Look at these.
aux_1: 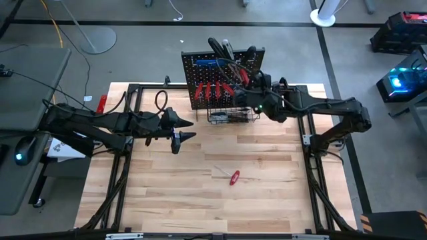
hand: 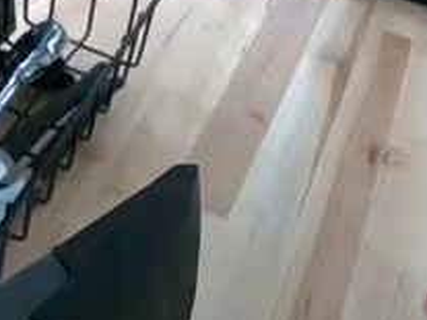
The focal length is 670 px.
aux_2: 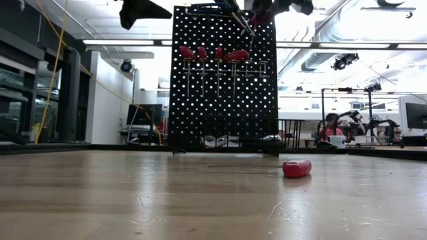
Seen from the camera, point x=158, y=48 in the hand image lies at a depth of twenty-one inches.
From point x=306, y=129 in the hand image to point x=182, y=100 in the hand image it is four inches.
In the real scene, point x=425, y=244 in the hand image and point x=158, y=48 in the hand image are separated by ten inches, point to point.
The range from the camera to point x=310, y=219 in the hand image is eighteen inches.
